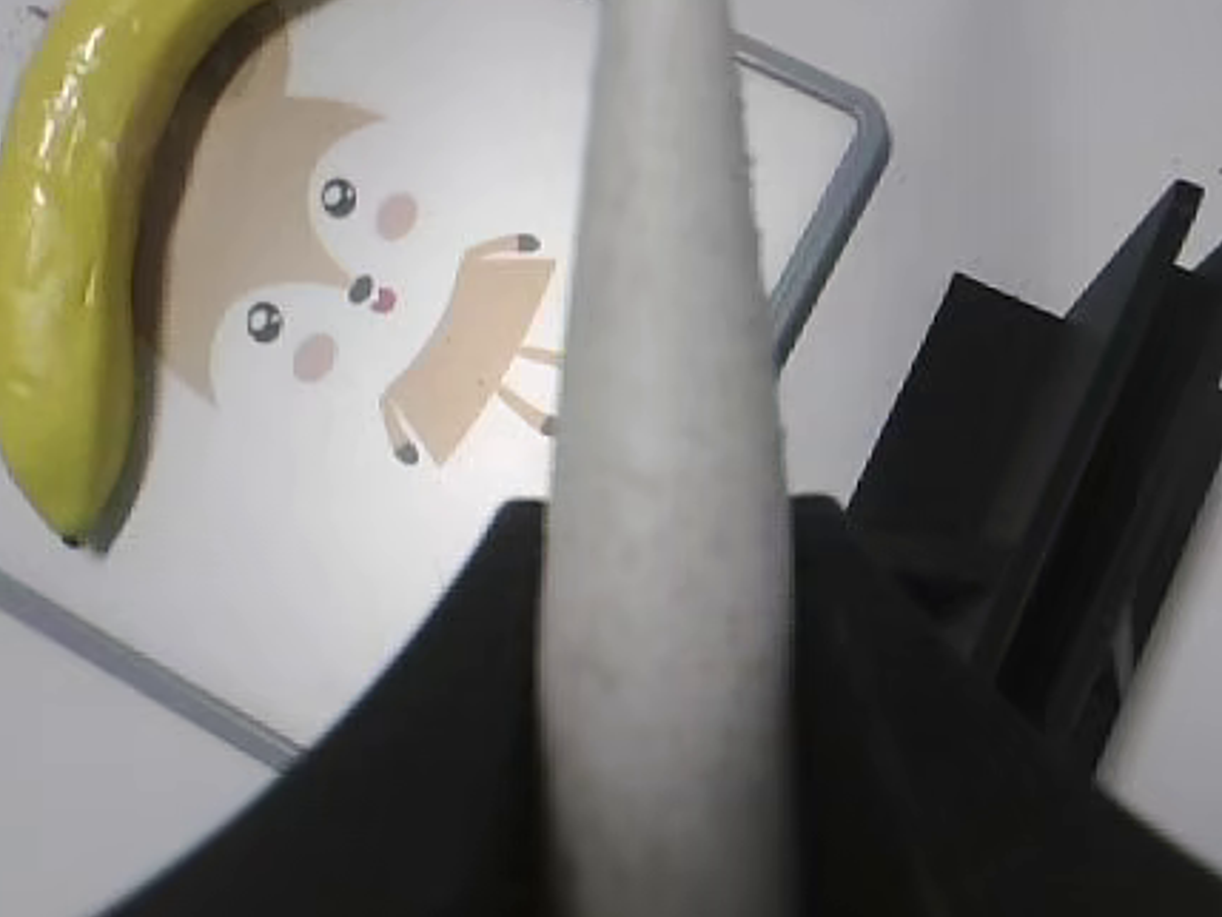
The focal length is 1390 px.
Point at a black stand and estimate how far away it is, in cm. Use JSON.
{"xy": [1043, 462], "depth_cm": 25.0}
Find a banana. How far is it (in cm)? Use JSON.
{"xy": [146, 12], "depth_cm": 36.0}
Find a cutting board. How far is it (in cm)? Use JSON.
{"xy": [374, 183], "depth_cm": 37.7}
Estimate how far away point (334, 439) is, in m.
0.362
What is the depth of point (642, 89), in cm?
11.4
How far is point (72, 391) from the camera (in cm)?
34.3
